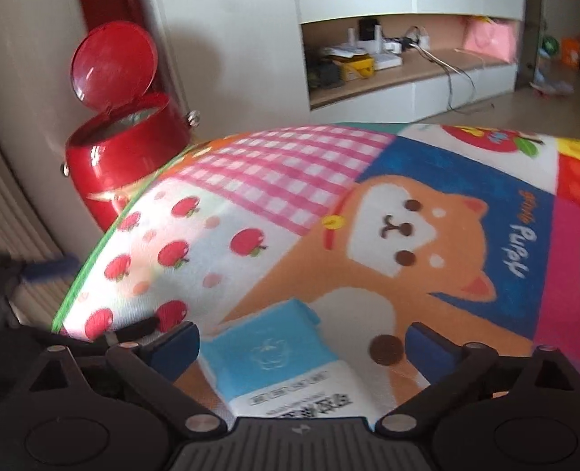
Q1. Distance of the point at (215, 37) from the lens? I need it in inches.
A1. 33.3in.

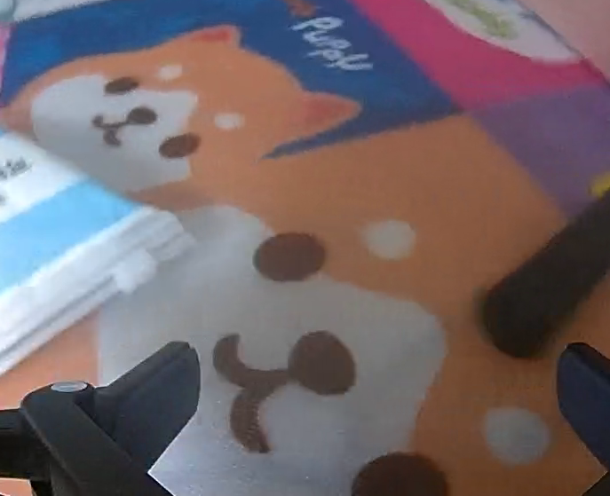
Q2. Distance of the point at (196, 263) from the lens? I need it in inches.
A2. 8.2in.

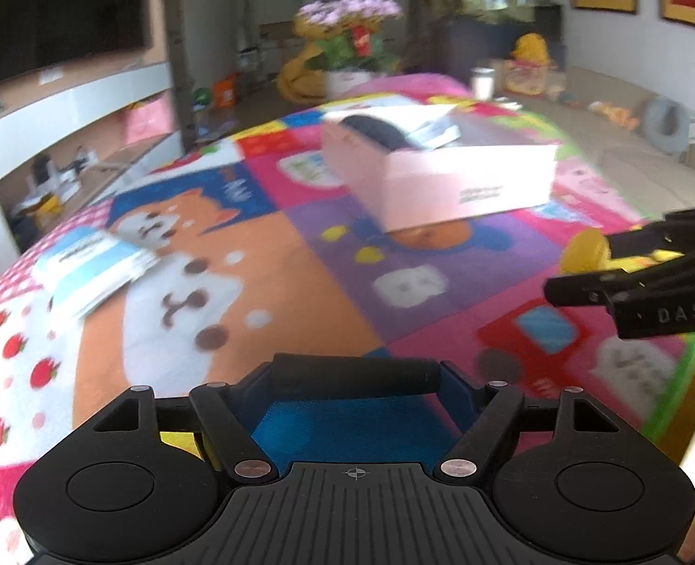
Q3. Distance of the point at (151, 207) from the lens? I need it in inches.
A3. 14.3in.

